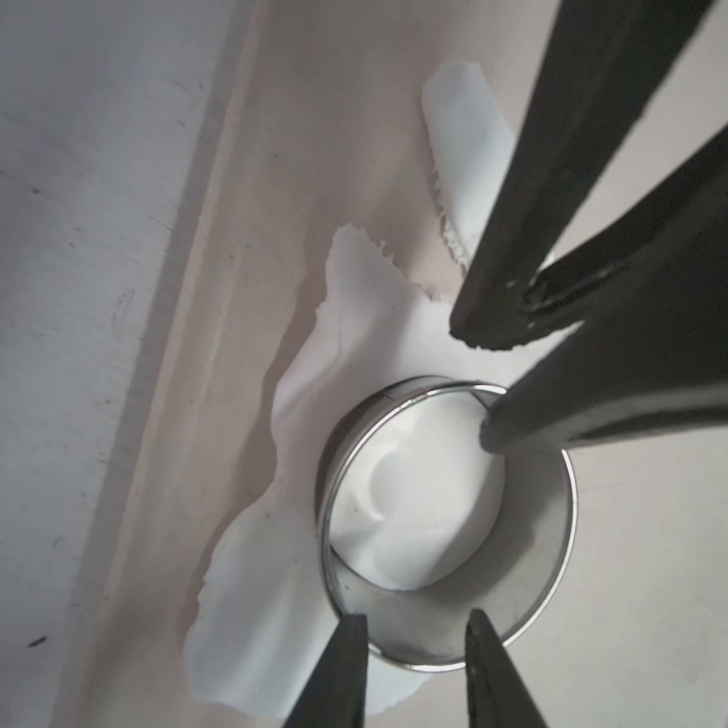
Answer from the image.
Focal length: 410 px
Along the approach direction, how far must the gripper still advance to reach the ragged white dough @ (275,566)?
Something like 2.6 cm.

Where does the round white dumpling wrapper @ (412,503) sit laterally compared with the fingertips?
Looks like 1.3 cm to the right.

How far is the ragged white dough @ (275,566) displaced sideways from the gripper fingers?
Around 3.0 cm to the left.

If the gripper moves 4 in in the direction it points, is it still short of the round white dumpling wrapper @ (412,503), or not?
no

